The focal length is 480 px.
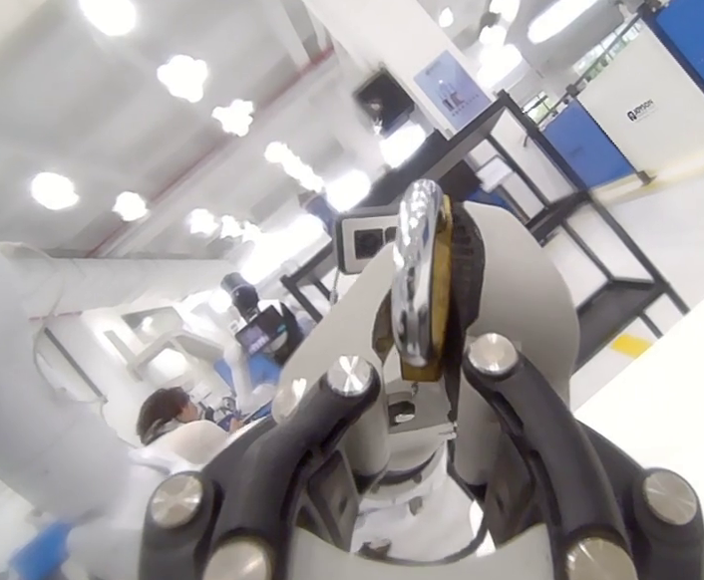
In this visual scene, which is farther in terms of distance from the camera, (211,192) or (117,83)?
(211,192)

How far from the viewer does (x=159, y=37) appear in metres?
3.82

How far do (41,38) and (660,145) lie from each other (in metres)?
4.45

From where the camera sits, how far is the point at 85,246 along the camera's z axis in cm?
563.8

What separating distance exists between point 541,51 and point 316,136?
2967 millimetres

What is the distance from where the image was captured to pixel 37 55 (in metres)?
3.35

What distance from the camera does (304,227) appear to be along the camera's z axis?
619.4cm

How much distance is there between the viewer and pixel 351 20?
3.33m

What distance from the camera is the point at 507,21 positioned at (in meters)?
5.45

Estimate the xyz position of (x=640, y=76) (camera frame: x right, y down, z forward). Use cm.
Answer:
(203.6, -152.5, 300.8)

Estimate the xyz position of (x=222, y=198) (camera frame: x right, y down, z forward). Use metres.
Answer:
(-1.544, -1.111, 6.059)

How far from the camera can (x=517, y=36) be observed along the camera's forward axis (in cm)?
556.7

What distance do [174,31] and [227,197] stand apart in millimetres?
2406

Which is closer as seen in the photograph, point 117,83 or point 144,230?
point 117,83

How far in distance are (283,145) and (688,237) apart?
14.907ft

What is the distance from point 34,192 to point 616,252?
15.568 feet

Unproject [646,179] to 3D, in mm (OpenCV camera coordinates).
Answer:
(2555, -955, 3766)

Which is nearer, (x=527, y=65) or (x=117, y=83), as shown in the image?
(x=117, y=83)

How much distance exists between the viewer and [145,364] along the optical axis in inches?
236.72

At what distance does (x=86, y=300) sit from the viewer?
5.46 meters

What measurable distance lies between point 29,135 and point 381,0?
285.6 centimetres
